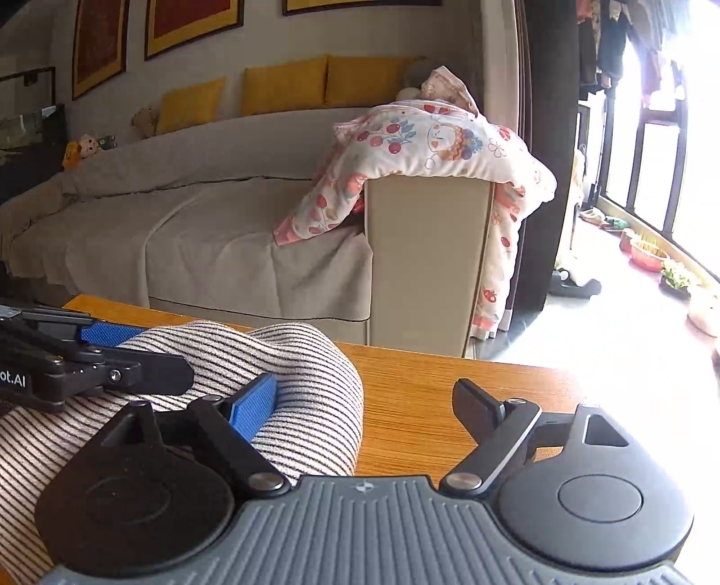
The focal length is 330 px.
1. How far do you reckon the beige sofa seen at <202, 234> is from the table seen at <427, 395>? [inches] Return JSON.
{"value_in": 29.2}
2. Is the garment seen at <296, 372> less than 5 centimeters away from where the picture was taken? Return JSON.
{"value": false}
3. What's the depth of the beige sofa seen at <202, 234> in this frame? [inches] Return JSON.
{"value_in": 29.8}
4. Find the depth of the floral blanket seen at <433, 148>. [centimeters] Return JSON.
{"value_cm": 50.6}
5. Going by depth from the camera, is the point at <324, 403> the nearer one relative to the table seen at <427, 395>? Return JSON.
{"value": true}
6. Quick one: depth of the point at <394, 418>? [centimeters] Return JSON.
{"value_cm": 19.4}
